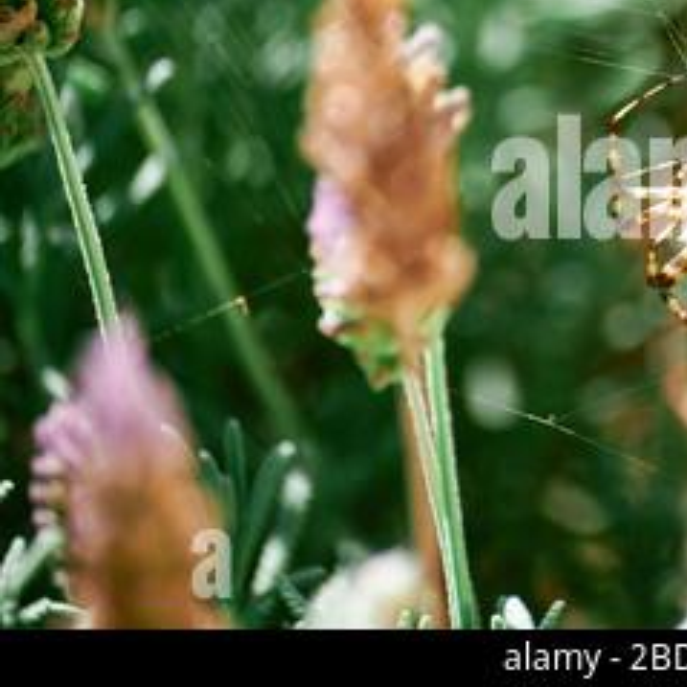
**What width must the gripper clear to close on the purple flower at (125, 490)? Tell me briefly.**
Roughly 0.6 in.

